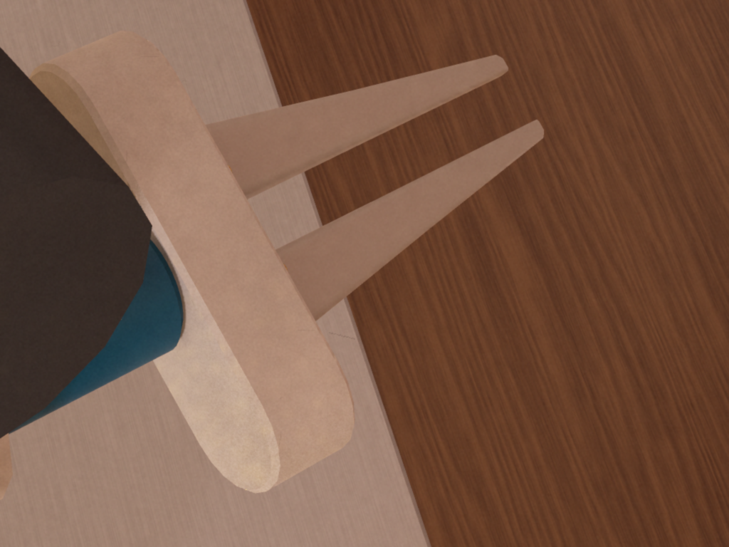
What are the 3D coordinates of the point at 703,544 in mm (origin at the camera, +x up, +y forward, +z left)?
(-220, 1843, -275)

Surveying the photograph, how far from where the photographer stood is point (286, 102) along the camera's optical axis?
207.4 centimetres

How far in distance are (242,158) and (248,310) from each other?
0.185 feet

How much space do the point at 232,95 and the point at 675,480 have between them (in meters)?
0.852

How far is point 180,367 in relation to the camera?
2.241 ft

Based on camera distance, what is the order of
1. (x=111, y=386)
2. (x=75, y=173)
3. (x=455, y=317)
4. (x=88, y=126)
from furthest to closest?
(x=455, y=317)
(x=111, y=386)
(x=88, y=126)
(x=75, y=173)

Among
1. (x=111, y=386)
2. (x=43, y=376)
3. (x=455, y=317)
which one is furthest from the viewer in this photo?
(x=455, y=317)

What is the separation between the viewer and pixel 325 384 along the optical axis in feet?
2.188

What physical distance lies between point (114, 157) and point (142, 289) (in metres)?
0.040

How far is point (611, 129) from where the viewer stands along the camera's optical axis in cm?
206.3

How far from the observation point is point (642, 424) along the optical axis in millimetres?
1901

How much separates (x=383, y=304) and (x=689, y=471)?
29.9cm

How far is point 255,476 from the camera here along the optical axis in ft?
2.209

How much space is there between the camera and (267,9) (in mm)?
2131

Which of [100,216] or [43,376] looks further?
[43,376]

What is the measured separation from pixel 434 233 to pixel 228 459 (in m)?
1.324

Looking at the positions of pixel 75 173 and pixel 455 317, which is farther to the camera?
pixel 455 317

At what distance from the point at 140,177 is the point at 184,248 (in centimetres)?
2.4

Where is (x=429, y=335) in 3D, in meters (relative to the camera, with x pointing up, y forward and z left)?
(-0.053, 1.944, -0.056)

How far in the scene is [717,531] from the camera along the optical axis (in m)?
1.850

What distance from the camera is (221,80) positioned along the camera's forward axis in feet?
3.719

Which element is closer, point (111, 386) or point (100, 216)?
point (100, 216)

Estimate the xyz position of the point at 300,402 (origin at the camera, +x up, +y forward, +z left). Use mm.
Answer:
(-38, 662, 19)
